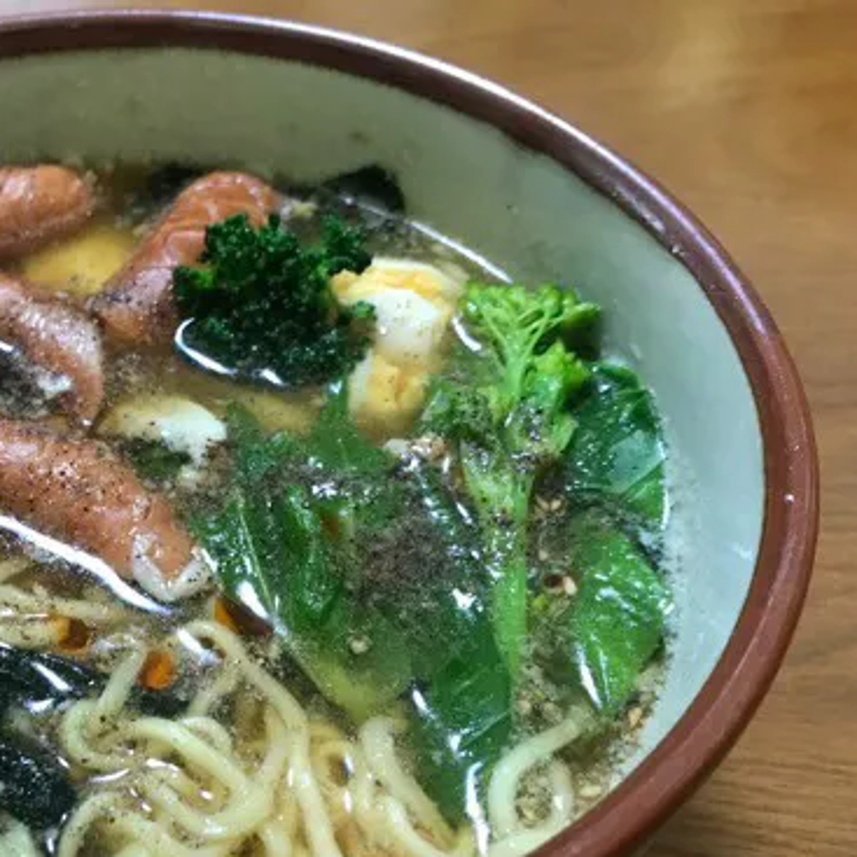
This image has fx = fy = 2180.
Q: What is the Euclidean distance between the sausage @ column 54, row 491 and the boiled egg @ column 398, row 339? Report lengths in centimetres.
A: Around 6.1 centimetres
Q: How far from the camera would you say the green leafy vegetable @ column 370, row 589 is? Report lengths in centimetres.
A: Around 30.0 centimetres
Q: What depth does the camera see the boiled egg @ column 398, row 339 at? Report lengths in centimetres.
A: Around 33.0 centimetres
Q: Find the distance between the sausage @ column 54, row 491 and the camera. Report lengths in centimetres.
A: Around 30.7 centimetres
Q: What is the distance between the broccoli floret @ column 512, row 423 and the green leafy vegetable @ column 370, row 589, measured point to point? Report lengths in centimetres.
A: Around 3.5 centimetres
